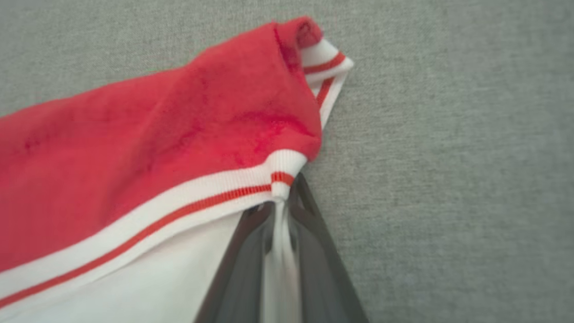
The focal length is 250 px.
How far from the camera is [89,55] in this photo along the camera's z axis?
132 mm

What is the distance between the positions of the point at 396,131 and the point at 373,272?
0.177ft

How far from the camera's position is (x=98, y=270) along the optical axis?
0.337 ft

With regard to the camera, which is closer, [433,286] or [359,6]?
[433,286]

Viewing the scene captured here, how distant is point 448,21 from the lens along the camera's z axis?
113 millimetres

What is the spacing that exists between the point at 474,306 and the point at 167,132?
5.07 inches

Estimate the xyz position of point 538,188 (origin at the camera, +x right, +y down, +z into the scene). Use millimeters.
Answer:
(90, 10, 93)

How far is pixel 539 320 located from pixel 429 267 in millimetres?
38

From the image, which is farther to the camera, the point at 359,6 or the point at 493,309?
the point at 359,6

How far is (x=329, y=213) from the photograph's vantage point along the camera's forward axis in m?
0.098

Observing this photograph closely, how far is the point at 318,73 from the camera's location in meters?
0.103

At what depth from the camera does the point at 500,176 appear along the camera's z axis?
0.313 ft

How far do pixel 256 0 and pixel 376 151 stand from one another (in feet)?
0.321

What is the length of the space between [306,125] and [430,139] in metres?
0.048

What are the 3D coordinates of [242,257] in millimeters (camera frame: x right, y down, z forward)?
(-12, 25, 67)

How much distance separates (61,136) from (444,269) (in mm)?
174

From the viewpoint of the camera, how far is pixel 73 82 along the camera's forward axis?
128 millimetres

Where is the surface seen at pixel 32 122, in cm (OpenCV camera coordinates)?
(-12.5, -1.9, 11.3)

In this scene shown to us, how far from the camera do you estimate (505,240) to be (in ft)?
0.297

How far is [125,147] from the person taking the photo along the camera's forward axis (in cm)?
11.0
